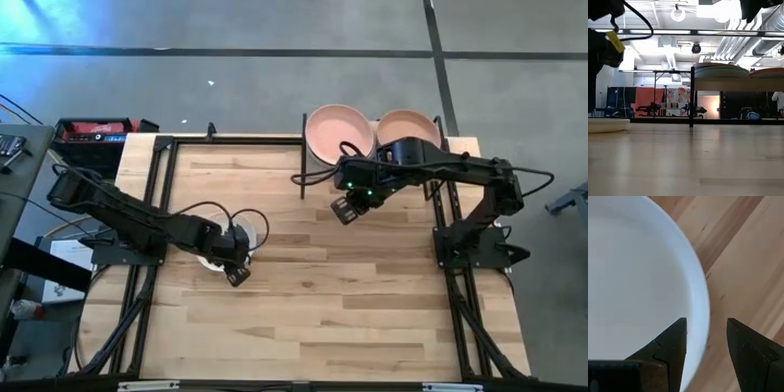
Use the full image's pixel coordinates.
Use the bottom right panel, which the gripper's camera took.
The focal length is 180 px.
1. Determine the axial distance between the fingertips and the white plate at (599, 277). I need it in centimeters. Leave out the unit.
3.4
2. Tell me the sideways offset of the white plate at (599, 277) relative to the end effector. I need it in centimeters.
left 8.2
